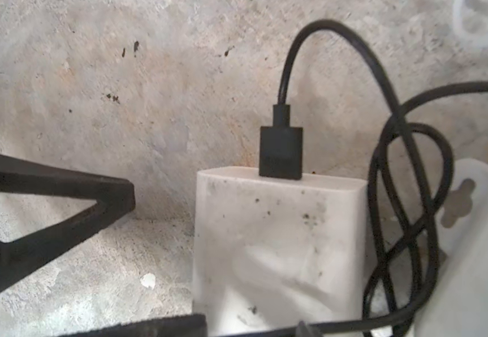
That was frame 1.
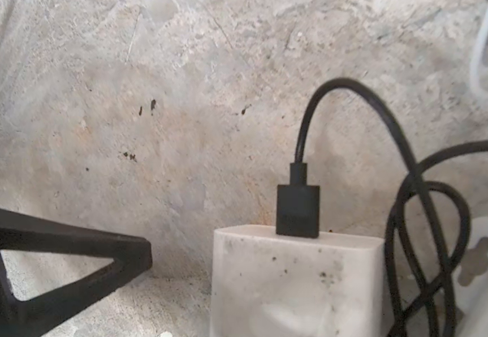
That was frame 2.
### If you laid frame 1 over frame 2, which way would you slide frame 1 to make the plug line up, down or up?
down

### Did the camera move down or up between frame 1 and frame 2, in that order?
up

